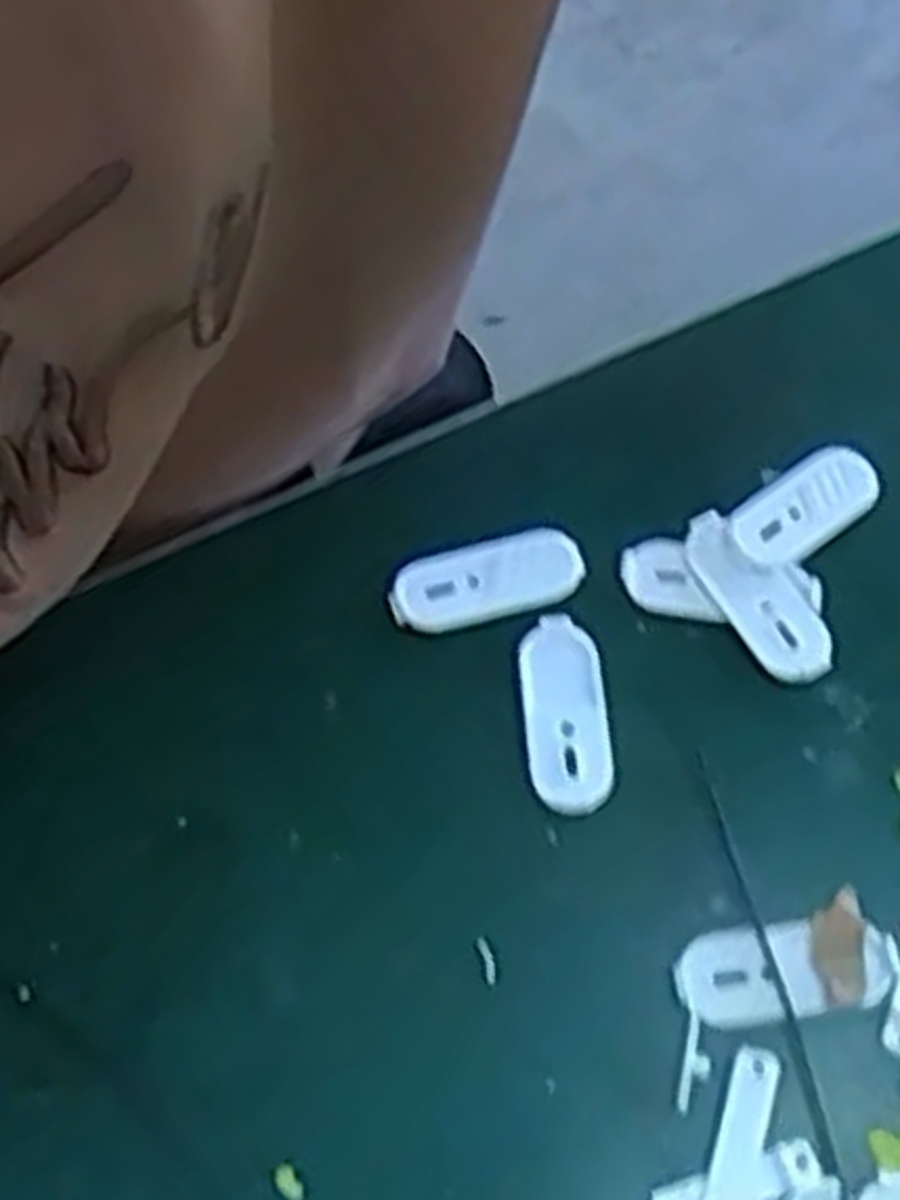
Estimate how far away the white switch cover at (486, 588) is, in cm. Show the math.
Endpoints: (388, 607), (582, 556)
True size: about 5.2 cm
Size in the image = sqrt((582 - 388)^2 + (607 - 556)^2) = 201 px
Focal length: about 1500 px
Distance from the camera = focal length * true size / size in the image = 1500 * 5.2 / 201 = 38.8 cm
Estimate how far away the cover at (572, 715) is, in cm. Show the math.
Endpoints: (554, 613), (577, 816)
True size: about 5.1 cm
Size in the image = sqrt((577 - 554)^2 + (816 - 613)^2) = 204 px
Distance from the camera = focal length * true size / size in the image = 1500 * 5.1 / 204 = 37.5 cm
